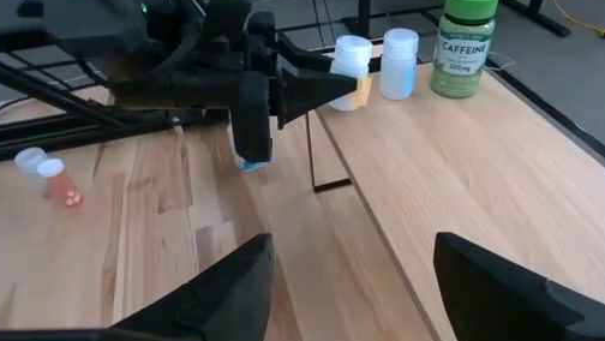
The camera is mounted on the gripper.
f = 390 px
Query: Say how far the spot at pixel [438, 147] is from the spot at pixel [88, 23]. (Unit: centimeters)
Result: Just about 26.9 cm.
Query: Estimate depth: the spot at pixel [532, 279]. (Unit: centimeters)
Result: Roughly 7.3 cm from the viewpoint.
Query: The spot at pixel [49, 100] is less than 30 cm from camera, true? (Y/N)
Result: N
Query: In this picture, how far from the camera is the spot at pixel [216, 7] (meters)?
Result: I'd say 0.270 m.
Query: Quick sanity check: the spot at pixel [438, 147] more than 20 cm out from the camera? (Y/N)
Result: Y
